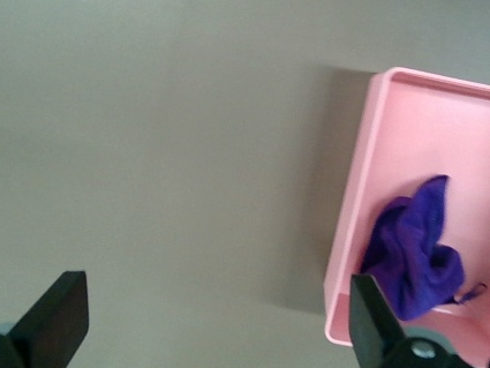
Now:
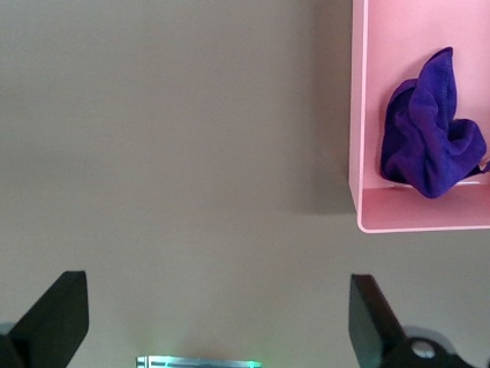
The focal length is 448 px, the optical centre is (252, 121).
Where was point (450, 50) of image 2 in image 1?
[445, 178]
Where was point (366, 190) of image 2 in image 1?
[340, 296]
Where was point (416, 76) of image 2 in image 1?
[409, 196]
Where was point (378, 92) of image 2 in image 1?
[370, 202]
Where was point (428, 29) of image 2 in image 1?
[428, 153]
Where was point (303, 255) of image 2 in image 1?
[263, 347]
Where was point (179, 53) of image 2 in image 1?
[189, 122]
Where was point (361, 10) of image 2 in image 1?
[370, 126]
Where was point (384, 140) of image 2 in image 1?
[367, 249]
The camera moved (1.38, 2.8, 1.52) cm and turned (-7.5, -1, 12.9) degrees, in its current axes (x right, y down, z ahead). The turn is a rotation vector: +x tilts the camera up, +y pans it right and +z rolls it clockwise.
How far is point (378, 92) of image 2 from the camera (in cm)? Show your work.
Same point in image 1: (370, 202)
Lens distortion: small
Without the rotation = (370, 202) rotated by (7.5, 1, -12.9) degrees = (385, 114)
Disparity in y = 114 - 92 = 22 px
Pixels from centre = 114 - 121 = -7 px
Depth = (focal length * move down - pixels from centre * move ahead) / disparity = (448 * 2.8 - (-7) * 1.52) / 22 = (1254.4 - (-10.64)) / 22 = 1265.04 / 22 = 57.5 cm
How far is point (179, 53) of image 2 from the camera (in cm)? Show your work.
Same point in image 1: (189, 122)
Lens distortion: small
Without the rotation = (189, 122) rotated by (7.5, 1, -12.9) degrees = (192, 77)
Disparity in y = 77 - 53 = 24 px
Pixels from centre = 77 - 121 = -44 px
Depth = (focal length * move down - pixels from centre * move ahead) / disparity = (448 * 2.8 - (-44) * 1.52) / 24 = (1254.4 - (-66.88)) / 24 = 1321.28 / 24 = 55.1 cm
